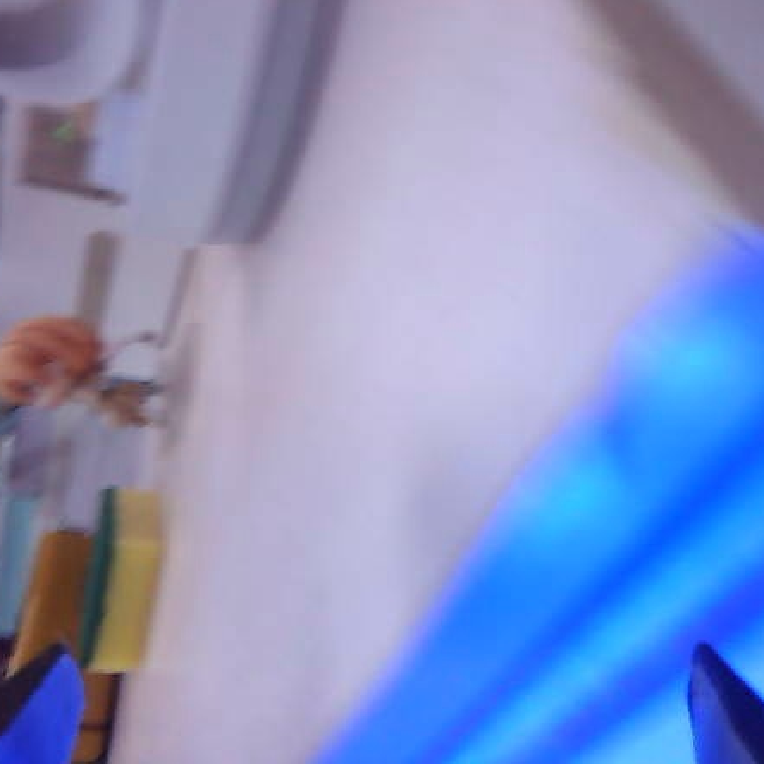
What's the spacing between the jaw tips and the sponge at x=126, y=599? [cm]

36.6 cm

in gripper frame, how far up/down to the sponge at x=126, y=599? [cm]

down 24.4 cm

